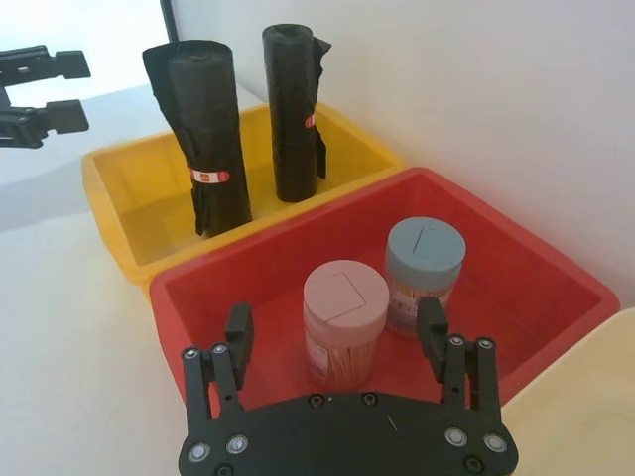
* **distance from camera to the point at column 398, row 410 (metres):** 0.110
* **the point at column 434, row 234 range from camera (metres):** 0.250
* **sensor-to-point at column 422, row 119 distance (metres):** 0.360
* **depth reading for the point at column 561, row 278 (metres):** 0.247
